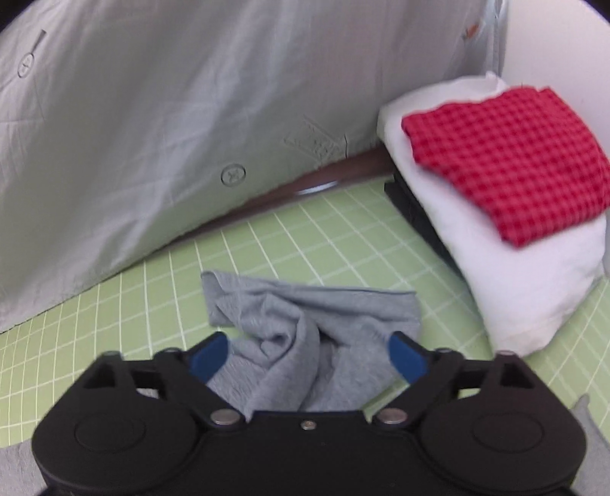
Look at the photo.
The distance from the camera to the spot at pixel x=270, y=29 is 20.8 cm.
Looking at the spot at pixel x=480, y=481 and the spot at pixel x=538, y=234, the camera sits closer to the spot at pixel x=480, y=481.
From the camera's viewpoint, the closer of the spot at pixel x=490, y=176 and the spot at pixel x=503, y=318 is the spot at pixel x=503, y=318.
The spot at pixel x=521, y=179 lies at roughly 21.4 cm from the camera.
